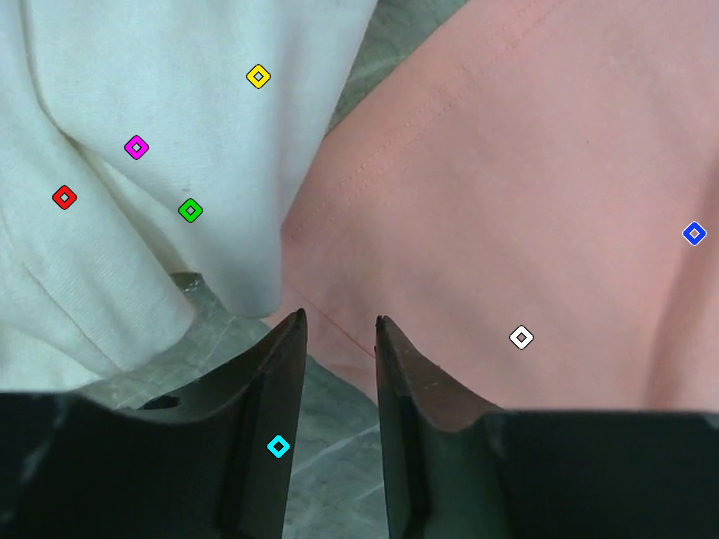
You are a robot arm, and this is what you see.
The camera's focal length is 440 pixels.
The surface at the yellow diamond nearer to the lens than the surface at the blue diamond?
Yes.

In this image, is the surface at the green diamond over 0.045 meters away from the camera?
Yes.

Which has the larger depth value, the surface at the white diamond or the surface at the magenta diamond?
The surface at the white diamond.

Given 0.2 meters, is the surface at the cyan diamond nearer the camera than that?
Yes.

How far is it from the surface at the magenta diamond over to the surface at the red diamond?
0.021 meters.

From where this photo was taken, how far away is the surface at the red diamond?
0.090 meters.

